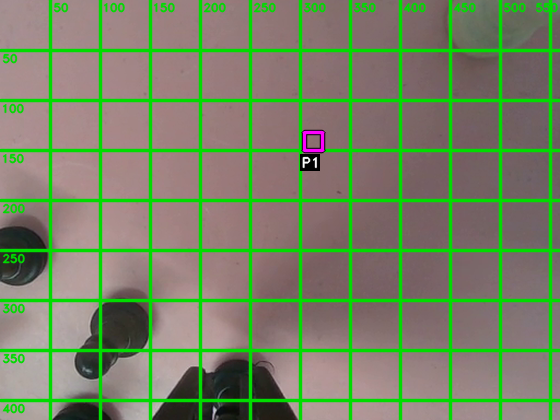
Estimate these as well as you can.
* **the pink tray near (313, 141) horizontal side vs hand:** right
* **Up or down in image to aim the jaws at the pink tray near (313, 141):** up
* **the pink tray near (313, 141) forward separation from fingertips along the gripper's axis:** 2.8 cm
